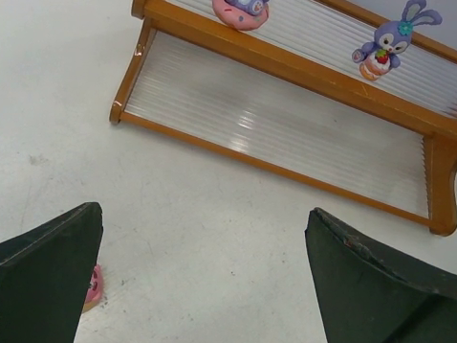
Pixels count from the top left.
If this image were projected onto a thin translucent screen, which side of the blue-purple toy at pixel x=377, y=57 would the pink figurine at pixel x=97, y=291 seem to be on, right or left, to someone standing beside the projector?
Left.

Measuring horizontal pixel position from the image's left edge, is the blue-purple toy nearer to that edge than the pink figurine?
No.

